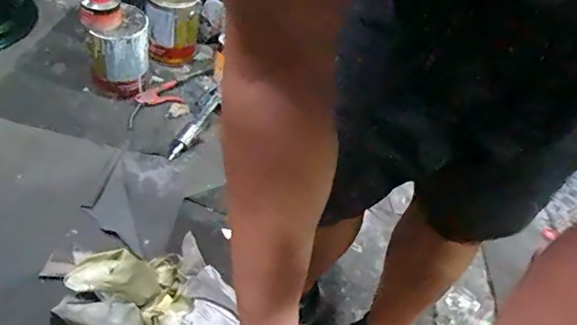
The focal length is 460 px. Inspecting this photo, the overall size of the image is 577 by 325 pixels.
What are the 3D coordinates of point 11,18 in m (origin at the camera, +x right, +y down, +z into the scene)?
(-0.917, -0.473, 1.441)

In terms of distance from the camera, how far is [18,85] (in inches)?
50.16

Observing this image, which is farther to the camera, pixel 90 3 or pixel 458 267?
pixel 90 3

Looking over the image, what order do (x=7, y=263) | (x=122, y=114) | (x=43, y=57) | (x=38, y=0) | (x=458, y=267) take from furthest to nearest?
(x=38, y=0) > (x=43, y=57) > (x=122, y=114) > (x=7, y=263) > (x=458, y=267)

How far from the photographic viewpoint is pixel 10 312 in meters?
0.849

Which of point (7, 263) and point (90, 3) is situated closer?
point (7, 263)

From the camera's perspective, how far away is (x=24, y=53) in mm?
1388

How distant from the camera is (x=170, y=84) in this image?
1.366m

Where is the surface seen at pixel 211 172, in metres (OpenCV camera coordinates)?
(-0.200, 0.024, 1.158)

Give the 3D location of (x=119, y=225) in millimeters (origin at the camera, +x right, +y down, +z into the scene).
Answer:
(-395, 145, 1039)

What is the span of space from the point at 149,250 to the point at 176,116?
1.432ft

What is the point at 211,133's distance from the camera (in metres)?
1.269

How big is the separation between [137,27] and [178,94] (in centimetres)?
22.4

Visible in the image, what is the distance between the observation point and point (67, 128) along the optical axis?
1209 mm

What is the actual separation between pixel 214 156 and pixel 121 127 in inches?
10.97

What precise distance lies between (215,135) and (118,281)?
0.781m

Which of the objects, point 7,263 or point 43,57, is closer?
point 7,263

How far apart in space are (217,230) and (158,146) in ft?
0.988

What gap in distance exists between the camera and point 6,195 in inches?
41.60

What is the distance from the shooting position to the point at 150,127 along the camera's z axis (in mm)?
1230

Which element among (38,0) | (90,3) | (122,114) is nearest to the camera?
(90,3)

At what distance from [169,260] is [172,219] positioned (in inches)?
19.70

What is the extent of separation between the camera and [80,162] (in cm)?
119.1
